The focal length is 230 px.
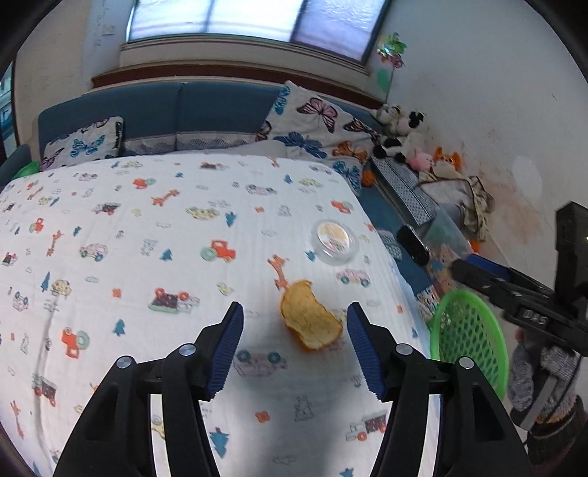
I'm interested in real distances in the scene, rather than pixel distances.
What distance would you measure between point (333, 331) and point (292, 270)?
9.7 cm

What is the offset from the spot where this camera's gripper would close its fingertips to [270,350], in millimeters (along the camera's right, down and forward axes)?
(-24, 69, 86)

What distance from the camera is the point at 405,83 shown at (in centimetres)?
104.3

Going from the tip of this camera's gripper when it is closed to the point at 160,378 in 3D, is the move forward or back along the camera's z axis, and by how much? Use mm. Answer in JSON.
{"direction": "back", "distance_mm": 68}

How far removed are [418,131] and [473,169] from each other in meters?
0.369

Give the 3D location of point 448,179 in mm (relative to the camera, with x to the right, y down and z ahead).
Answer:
(727, -331, 840)

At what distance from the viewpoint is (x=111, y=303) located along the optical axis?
190 millimetres

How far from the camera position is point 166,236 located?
0.886 ft

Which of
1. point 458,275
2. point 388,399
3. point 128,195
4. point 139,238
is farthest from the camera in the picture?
point 128,195

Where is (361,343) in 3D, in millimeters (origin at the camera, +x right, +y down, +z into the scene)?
(31, 42, 93)

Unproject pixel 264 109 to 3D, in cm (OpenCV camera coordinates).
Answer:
(-14.1, -69.0, 95.6)

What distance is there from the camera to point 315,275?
11.58 inches

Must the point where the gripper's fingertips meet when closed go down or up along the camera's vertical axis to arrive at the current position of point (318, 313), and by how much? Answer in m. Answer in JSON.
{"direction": "down", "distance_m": 0.035}

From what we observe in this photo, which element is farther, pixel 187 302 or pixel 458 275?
pixel 187 302

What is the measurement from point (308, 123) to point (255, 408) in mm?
1084

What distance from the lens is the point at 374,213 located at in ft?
3.281

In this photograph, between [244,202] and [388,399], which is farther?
[244,202]

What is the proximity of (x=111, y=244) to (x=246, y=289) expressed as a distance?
0.202 meters

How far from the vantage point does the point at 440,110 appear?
87.9cm

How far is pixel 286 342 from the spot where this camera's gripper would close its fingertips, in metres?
0.115

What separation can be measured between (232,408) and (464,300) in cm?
44.1

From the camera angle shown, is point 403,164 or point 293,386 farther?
point 403,164

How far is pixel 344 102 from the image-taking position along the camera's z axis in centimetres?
110.6

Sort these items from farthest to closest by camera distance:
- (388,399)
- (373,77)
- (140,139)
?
1. (373,77)
2. (140,139)
3. (388,399)

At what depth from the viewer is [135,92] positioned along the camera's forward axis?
704 millimetres

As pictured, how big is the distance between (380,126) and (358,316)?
1373 mm

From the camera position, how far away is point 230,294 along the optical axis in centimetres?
24.6
